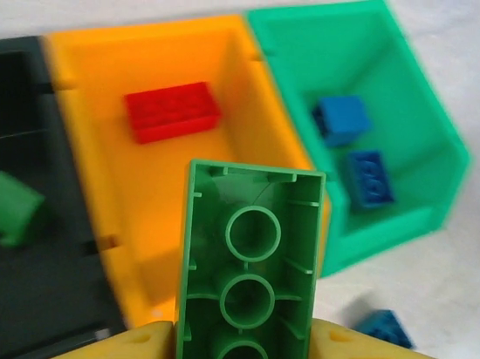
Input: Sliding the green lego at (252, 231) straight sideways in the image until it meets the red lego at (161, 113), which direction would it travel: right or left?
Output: left
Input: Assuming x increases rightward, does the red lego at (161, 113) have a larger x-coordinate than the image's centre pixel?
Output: no
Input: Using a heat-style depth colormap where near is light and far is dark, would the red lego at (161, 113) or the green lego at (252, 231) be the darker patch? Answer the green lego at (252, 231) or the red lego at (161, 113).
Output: the red lego
